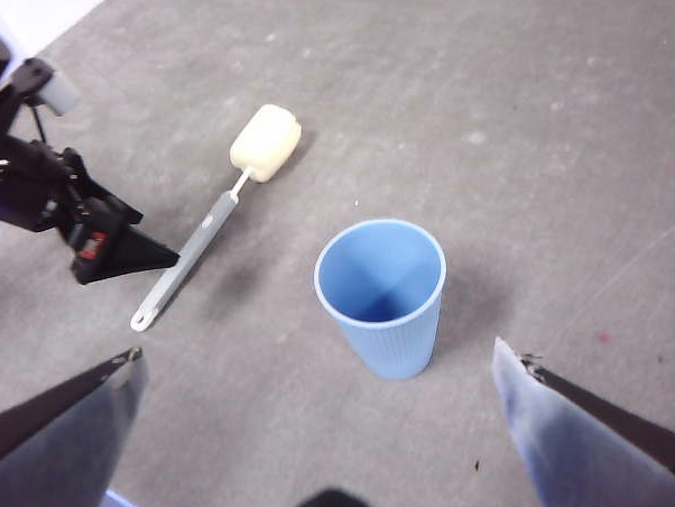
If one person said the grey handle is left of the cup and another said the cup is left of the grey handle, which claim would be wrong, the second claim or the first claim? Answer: the second claim
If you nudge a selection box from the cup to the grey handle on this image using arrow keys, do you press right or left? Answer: left
